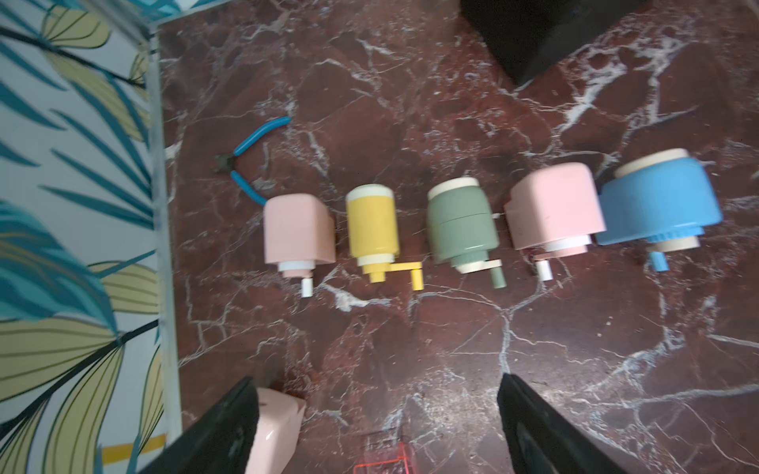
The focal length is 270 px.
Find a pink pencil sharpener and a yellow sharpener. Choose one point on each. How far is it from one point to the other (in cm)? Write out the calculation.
Pink pencil sharpener: pixel (554, 216), depth ≈ 23.5 cm
Yellow sharpener: pixel (370, 203), depth ≈ 24.8 cm
Gap across the image ≈ 16.4 cm
Depth gap = 24.8 - 23.5 = 1.3 cm
Distance = √(gap across the image² + depth gap²) = √(16.4² + 1.3²) = 16.5 cm
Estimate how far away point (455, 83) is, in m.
0.347
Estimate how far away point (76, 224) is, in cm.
31.8
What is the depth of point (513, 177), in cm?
32.0
